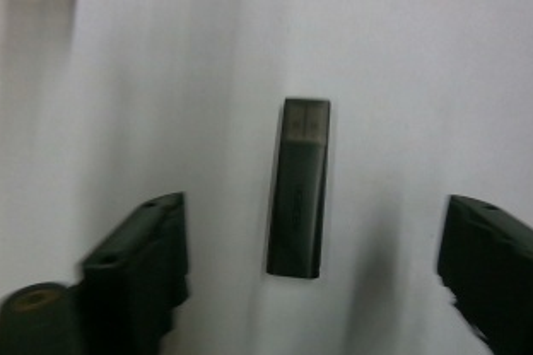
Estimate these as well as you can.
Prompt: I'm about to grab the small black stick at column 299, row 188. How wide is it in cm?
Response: Approximately 1.7 centimeters.

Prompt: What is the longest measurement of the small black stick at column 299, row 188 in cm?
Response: Approximately 6.1 centimeters.

